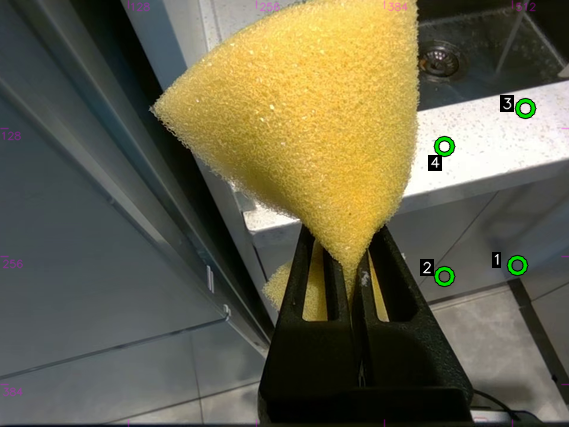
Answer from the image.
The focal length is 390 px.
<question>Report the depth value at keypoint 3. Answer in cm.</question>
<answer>41.7 cm</answer>
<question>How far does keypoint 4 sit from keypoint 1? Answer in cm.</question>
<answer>51.4 cm</answer>
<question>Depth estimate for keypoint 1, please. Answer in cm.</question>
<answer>76.6 cm</answer>
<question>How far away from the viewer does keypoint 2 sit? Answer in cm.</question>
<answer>72.2 cm</answer>
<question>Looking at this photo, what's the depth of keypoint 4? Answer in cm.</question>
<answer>40.1 cm</answer>
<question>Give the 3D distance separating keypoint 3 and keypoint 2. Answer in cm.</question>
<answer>39.1 cm</answer>
